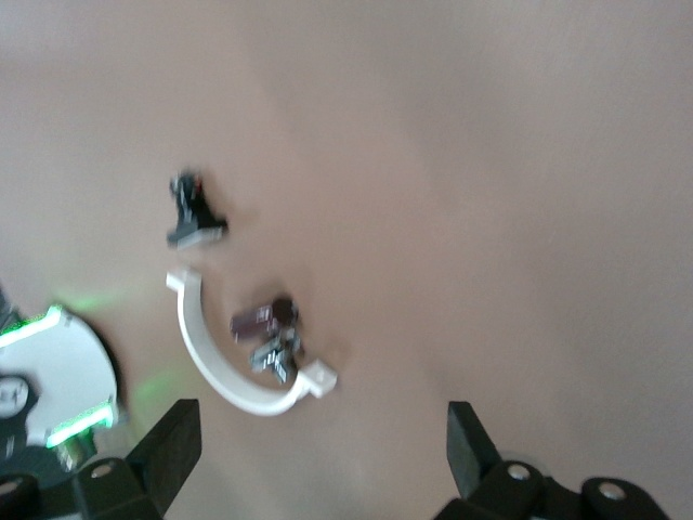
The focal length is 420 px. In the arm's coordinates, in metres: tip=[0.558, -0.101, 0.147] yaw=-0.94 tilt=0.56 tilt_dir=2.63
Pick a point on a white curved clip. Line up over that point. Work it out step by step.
White curved clip: at (316, 378)
Where the gripper would land: (442, 294)
Offset right in the picture ≈ -0.099 m
Offset up in the picture ≈ -0.088 m
Picture right, in the arm's axes = (cos(yaw), sin(yaw)) = (cos(-0.94), sin(-0.94)) = (0.590, -0.808)
Picture up, in the arm's axes = (-sin(yaw), cos(yaw)) = (0.808, 0.590)
Move = offset right × picture right + offset up × picture up = -0.099 × (0.590, -0.808) + (-0.088) × (0.808, 0.590) = (-0.130, 0.028) m
Target = tip + move = (0.558, -0.101) + (-0.130, 0.028) = (0.428, -0.073) m
Length of the move = √((-0.130)² + 0.028²) = 0.133 m
Lined up to begin with (within 0.02 m)? 0.133 ≥ 0.02, so no
